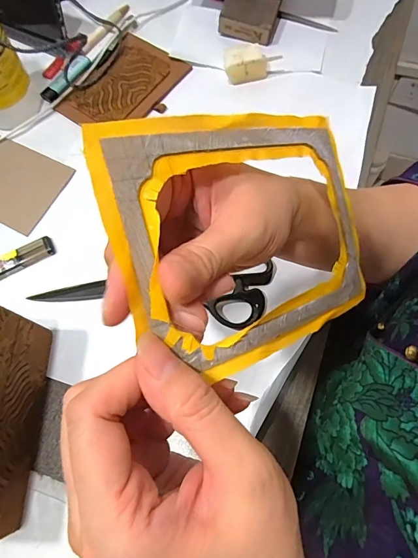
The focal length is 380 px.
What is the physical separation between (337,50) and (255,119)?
0.421m

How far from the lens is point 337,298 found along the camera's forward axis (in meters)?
0.205

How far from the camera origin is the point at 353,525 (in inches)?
9.20

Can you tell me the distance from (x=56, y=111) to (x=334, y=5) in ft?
1.324

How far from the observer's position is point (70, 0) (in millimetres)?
545

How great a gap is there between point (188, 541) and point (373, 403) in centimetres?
16.7

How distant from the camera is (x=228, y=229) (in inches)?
6.63

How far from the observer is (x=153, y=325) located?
0.147 meters

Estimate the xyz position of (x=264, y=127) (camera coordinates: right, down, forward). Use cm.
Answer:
(2.6, -7.2, 18.0)

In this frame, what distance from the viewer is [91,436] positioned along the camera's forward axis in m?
0.127

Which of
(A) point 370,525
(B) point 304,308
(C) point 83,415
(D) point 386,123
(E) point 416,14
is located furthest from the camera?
(D) point 386,123

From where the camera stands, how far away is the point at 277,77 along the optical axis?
1.593 feet

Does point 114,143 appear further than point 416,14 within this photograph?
No

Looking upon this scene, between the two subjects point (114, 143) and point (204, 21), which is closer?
point (114, 143)

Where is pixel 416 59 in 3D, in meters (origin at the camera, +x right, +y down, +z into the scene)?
(0.495, -0.525, 0.899)

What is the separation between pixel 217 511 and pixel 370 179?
3.915ft

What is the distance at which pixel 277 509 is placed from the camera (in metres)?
0.134

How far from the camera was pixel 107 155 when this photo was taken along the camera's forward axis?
0.141 metres

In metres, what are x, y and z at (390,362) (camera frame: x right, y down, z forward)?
(0.119, 0.055, 0.247)

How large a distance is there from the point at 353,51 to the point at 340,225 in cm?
40.2

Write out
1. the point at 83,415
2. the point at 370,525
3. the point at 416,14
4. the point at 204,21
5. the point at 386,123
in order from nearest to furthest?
the point at 83,415 → the point at 370,525 → the point at 204,21 → the point at 416,14 → the point at 386,123

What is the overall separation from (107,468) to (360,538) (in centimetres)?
18.0

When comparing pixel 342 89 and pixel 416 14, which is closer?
pixel 342 89
